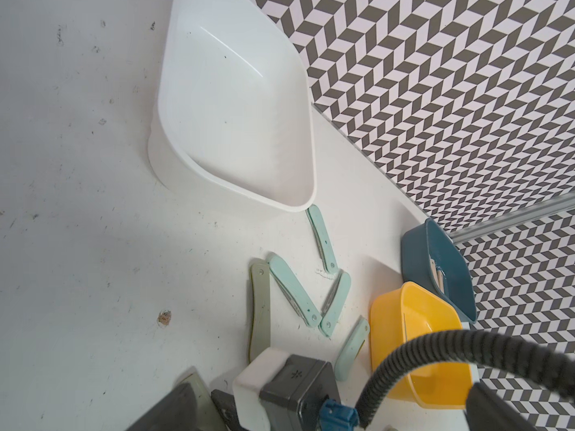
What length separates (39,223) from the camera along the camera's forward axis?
0.676 ft

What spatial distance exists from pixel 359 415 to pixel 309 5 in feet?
1.529

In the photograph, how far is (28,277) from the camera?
192 mm

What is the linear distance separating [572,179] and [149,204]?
92.8 centimetres

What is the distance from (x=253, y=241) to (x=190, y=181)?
0.349 feet

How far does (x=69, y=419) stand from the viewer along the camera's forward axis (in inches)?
7.00

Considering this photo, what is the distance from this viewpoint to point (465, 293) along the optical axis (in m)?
0.625

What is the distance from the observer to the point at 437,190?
696 millimetres

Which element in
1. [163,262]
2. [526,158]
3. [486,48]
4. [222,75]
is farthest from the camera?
[526,158]

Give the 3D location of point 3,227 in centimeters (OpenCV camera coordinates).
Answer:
(-17.8, 0.8, 19.5)

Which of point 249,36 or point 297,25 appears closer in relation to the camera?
point 249,36

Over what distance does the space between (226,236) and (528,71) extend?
559mm

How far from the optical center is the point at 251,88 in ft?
1.312

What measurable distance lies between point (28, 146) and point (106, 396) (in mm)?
172

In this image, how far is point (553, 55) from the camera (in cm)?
41.5

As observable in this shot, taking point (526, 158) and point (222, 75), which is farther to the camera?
point (526, 158)

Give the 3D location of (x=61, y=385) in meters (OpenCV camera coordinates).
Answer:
(-0.140, 0.101, 0.182)

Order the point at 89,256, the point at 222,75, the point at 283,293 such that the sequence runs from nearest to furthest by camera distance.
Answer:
the point at 89,256
the point at 283,293
the point at 222,75

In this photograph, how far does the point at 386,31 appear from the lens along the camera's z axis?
1.384ft

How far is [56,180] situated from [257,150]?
207 mm

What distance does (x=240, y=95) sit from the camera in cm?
38.1

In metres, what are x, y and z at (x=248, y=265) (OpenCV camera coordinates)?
(-0.040, 0.054, 0.304)

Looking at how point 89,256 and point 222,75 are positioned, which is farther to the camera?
point 222,75
